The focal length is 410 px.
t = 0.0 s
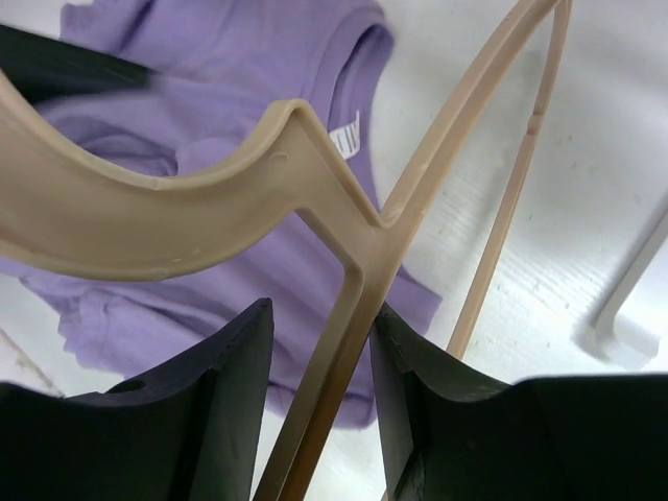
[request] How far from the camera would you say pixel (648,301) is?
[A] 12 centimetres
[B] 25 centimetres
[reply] B
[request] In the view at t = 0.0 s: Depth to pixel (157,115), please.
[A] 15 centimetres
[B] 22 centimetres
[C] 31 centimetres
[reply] C
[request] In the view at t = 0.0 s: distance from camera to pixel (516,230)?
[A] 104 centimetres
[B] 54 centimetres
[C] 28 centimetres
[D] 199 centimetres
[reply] C
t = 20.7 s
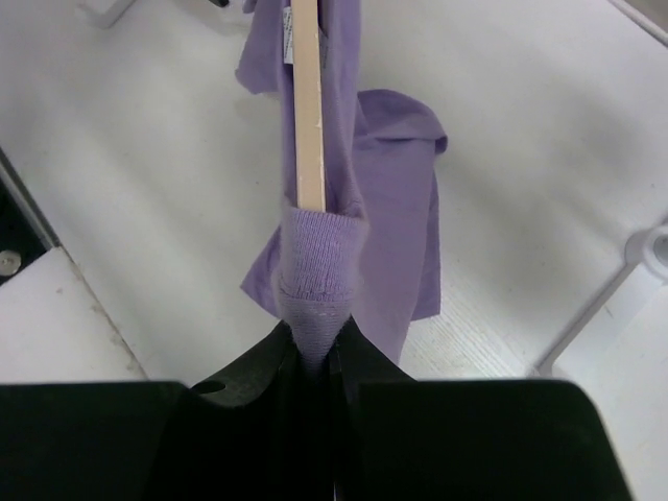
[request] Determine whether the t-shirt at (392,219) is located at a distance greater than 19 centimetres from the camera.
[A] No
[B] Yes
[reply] B
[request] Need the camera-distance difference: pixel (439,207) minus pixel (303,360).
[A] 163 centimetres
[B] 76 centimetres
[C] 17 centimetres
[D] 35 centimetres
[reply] D
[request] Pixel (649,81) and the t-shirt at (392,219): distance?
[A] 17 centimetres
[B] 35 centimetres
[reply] B
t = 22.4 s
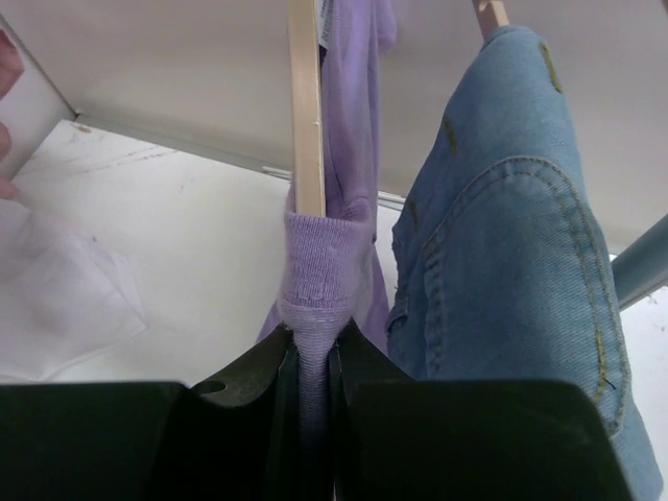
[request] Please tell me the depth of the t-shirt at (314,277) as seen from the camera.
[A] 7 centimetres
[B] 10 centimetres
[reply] B
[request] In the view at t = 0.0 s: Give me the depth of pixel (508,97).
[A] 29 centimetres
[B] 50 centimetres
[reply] A
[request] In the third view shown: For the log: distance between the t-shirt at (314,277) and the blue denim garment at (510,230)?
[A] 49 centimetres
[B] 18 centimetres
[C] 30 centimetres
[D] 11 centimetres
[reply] D
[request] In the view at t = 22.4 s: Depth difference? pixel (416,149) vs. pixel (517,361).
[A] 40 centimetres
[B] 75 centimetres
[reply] A
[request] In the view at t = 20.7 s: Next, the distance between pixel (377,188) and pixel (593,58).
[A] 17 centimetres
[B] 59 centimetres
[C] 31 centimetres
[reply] C
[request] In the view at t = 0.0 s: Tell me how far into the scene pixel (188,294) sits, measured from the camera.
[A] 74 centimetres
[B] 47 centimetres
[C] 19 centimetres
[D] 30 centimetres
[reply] D
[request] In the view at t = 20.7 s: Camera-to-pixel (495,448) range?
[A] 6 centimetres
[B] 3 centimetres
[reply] B
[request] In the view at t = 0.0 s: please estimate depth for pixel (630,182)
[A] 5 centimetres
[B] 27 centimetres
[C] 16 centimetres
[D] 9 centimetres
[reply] B
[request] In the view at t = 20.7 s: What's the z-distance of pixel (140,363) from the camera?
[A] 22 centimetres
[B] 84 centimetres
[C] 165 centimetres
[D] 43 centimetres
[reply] D
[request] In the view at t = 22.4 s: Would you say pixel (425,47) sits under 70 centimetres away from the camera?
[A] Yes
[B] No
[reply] A
